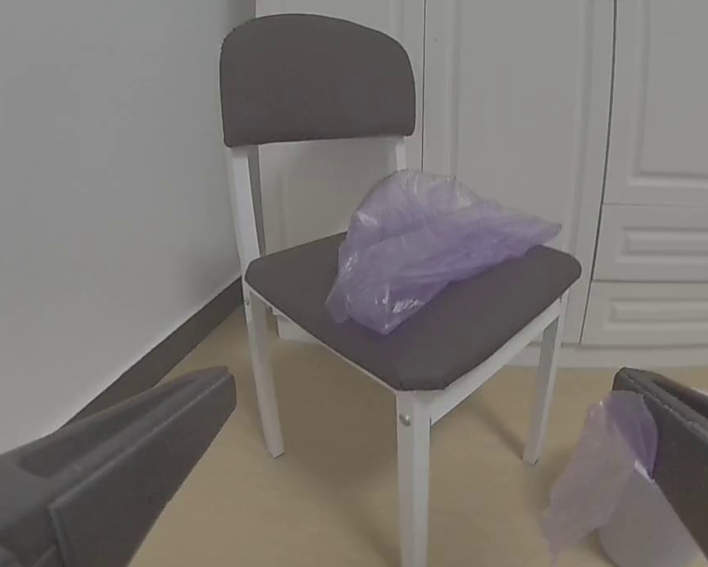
Subtracting the depth of the point at (385,185) from that of the point at (516,202) gives 27 cm.
The scene depth at the point at (362,456) is 84 cm.
The real-world distance between the point at (537,50) and the point at (516,202) is approximately 33 cm.
